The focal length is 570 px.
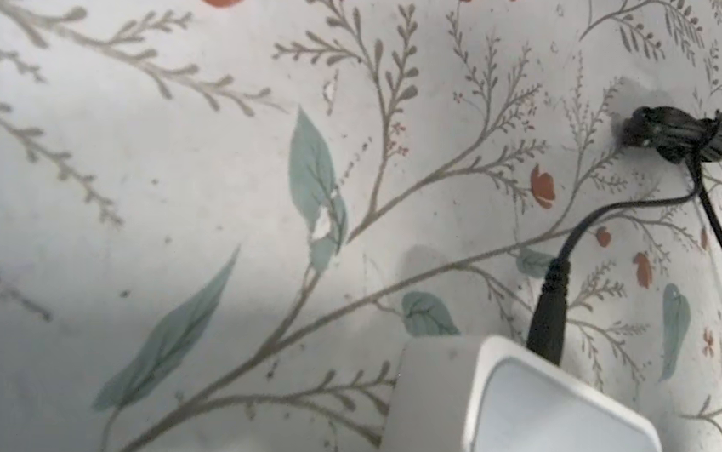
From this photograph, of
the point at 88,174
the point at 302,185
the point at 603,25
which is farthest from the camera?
the point at 603,25

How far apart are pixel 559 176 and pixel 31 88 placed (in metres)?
0.129

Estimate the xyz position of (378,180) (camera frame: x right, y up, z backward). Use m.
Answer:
(0.004, 0.009, -0.123)

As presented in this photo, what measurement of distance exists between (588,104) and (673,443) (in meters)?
0.106

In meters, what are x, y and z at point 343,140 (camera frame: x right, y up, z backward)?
(-0.003, 0.017, -0.119)

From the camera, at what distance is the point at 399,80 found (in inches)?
5.11

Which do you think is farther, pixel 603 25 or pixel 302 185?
pixel 603 25

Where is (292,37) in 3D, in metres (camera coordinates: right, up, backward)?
(-0.013, 0.036, -0.115)

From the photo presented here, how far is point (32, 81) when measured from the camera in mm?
89

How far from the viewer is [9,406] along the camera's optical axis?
85mm

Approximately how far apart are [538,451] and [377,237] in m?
0.050

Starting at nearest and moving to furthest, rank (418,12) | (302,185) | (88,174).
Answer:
(88,174) → (302,185) → (418,12)

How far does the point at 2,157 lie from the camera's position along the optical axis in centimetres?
8.6

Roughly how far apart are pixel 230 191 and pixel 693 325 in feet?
0.581

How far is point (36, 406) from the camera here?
0.086 metres

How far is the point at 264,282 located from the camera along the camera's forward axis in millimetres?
106

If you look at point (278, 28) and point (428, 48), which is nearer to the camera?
point (278, 28)

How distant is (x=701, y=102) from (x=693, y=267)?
73 mm

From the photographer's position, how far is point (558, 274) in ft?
0.461

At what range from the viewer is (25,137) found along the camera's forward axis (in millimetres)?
88

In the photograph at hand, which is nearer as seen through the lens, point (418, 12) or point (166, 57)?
point (166, 57)

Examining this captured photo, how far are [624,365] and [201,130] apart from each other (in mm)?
138

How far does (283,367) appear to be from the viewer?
107mm
